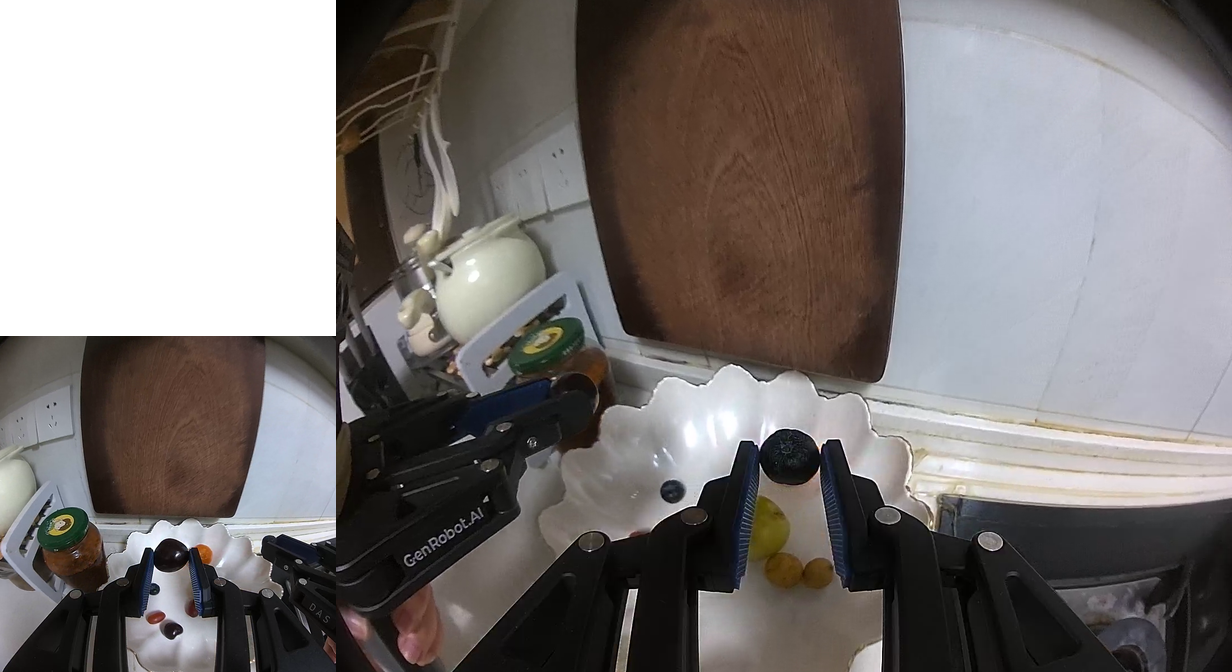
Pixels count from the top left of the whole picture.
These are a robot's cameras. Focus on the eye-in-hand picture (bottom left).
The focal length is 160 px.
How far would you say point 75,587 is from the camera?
0.199 metres

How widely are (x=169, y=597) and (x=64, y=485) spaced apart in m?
0.293

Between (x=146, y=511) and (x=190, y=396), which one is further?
(x=146, y=511)

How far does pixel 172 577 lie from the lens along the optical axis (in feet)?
0.886

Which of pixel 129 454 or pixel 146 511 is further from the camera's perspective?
pixel 146 511

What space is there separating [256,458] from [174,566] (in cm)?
25.2

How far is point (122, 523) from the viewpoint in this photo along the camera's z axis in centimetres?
33.6

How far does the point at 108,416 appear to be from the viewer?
0.187m

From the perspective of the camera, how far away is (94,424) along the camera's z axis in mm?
191

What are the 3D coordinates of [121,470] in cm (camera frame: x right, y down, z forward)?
(-7.1, -5.1, 23.5)

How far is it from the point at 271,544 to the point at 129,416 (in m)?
0.229

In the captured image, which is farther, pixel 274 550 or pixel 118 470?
pixel 118 470

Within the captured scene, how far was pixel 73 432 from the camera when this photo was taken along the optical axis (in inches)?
8.47

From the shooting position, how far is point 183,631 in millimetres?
186

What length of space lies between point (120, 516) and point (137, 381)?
25.6 centimetres

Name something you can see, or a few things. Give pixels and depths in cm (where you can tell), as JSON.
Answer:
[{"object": "grey rack", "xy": [31, 533]}, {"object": "dark cherry", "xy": [172, 630], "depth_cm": 17.4}, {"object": "brown cutting board", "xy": [172, 424], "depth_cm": 19.9}, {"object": "dark plum", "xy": [170, 556], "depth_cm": 11.6}, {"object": "green lid", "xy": [63, 529], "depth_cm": 17.3}, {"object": "white scalloped plate", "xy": [240, 563], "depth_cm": 27.3}]

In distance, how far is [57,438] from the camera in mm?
218

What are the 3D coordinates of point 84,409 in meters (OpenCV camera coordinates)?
(-0.120, -0.137, 0.177)
